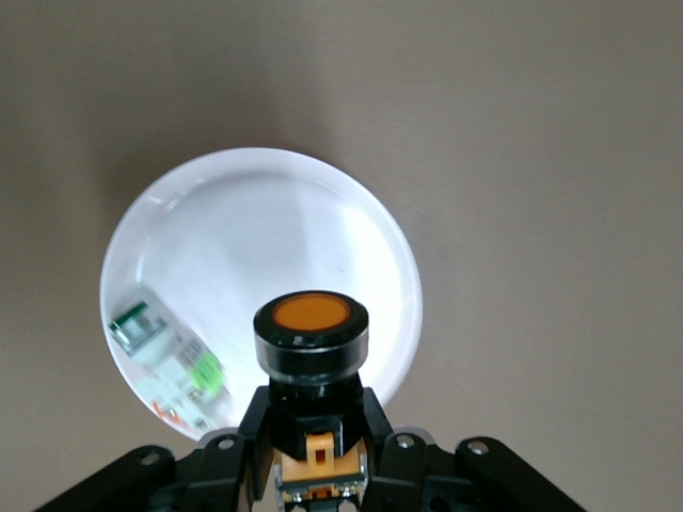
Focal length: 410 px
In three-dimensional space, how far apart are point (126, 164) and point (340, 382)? It comes to 0.195 meters.
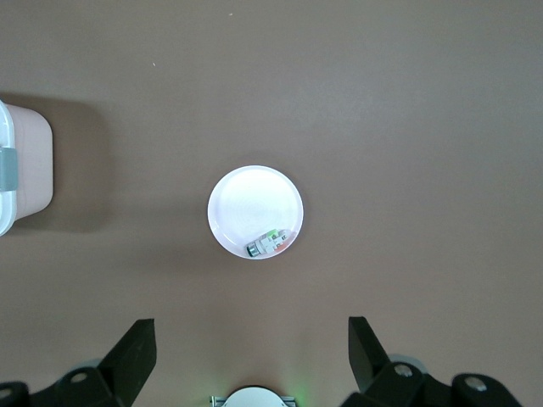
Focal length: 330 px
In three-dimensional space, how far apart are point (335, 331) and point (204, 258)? It comes to 0.315 meters.
